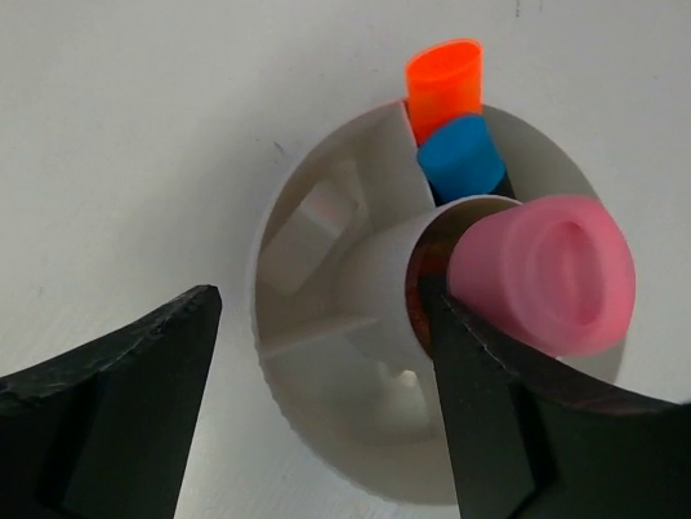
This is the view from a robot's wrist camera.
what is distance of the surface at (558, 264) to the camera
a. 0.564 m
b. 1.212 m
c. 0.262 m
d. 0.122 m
d.
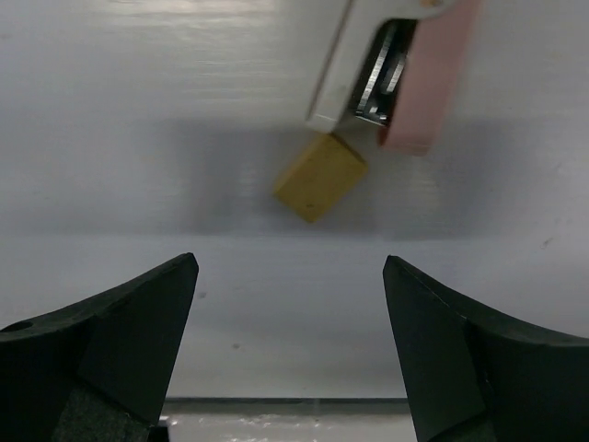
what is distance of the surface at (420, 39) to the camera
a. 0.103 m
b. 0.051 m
a.
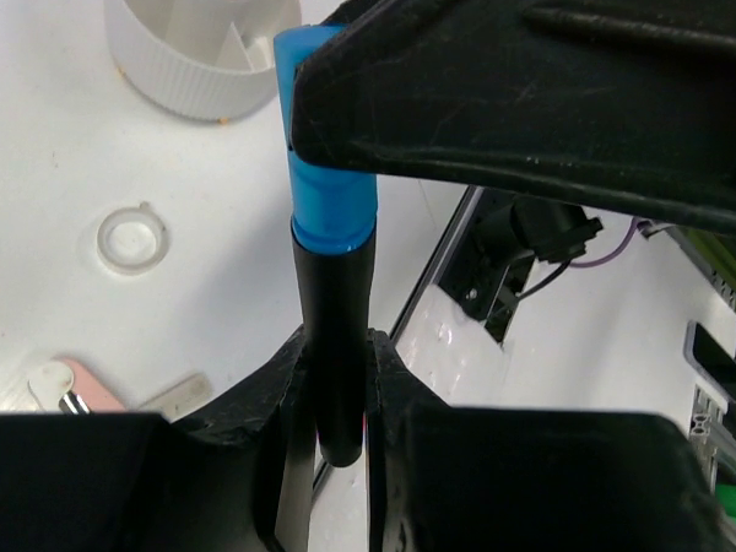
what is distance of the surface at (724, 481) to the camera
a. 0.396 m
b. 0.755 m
b.
